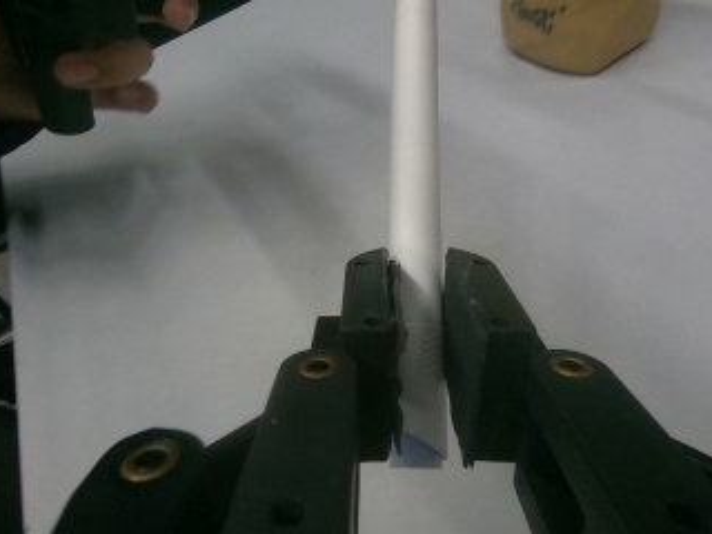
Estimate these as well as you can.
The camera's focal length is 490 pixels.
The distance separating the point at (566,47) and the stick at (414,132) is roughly 0.21 meters.
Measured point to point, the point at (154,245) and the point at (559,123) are 0.23 meters apart.
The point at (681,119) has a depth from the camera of 0.23 meters.
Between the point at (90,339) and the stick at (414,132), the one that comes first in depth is the stick at (414,132).
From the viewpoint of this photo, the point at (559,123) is 0.25 meters away.
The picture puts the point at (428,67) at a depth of 0.11 meters.
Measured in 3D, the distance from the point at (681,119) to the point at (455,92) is 0.12 meters.
